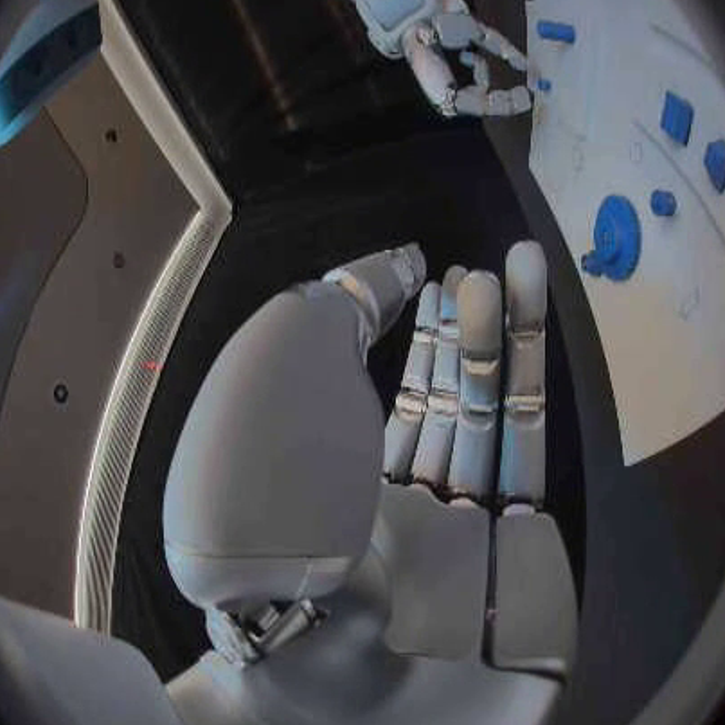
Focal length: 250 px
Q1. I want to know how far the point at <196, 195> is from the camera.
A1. 110.2 centimeters.

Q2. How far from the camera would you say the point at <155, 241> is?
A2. 97.0 centimeters.

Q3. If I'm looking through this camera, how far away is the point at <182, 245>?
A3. 107.0 centimeters.

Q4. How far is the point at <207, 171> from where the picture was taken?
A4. 112.2 centimeters.

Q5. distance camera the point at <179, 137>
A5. 93.7 centimeters.

